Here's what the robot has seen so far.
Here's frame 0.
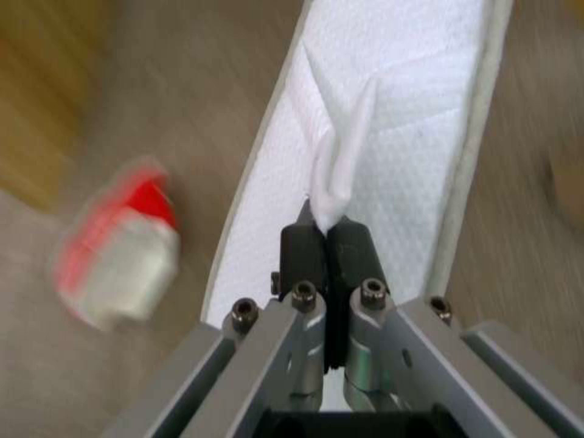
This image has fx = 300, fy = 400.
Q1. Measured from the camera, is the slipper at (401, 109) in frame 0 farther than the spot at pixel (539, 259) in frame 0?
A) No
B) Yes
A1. A)

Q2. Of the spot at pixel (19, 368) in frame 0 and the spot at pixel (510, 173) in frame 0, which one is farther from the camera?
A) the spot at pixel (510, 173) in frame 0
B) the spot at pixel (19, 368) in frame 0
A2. B)

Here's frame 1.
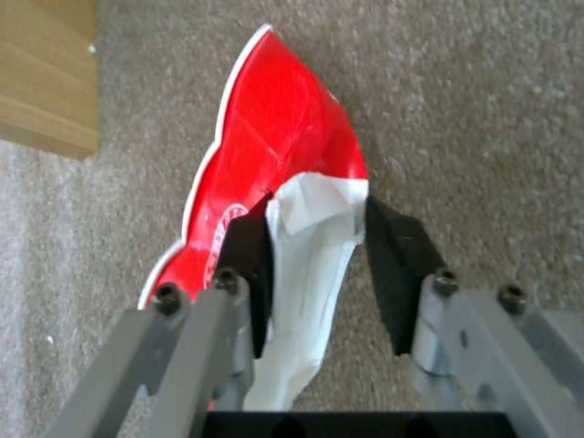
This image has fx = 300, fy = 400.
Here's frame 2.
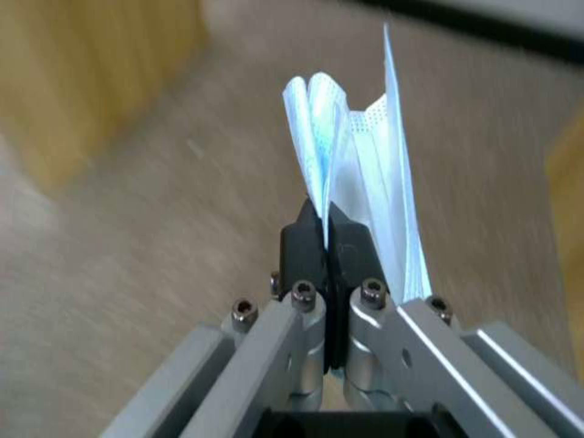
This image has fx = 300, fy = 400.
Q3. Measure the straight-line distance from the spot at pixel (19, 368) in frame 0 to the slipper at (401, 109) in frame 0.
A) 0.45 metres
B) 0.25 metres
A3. A)

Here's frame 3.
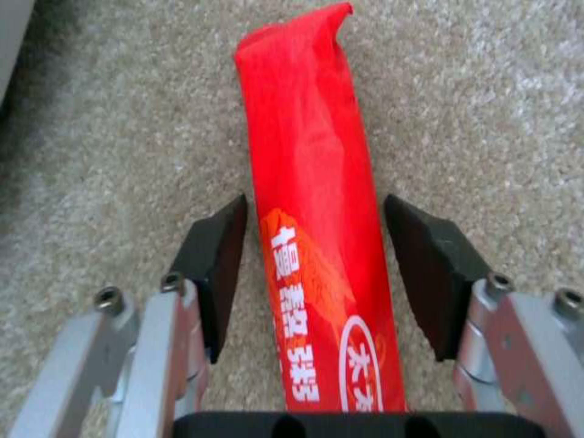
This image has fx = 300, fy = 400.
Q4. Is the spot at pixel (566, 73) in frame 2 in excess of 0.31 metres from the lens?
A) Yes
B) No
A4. A)

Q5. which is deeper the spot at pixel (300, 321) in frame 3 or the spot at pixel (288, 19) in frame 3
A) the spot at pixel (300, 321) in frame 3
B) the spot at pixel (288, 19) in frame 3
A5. B)

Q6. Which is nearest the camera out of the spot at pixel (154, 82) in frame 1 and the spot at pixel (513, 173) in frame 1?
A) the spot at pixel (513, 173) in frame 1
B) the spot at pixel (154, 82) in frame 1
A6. A)

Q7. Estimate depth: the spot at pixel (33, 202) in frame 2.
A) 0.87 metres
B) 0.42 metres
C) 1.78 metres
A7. B)

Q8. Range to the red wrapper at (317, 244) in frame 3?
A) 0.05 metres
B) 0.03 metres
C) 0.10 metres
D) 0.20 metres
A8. C)

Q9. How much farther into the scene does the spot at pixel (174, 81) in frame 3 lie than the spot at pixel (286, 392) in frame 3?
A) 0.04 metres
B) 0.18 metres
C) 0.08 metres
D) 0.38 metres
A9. A)

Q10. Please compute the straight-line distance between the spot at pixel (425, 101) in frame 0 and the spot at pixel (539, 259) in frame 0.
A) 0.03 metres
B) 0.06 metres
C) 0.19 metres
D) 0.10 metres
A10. C)

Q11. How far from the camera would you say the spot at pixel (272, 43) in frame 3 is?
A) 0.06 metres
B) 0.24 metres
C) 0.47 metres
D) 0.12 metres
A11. D)

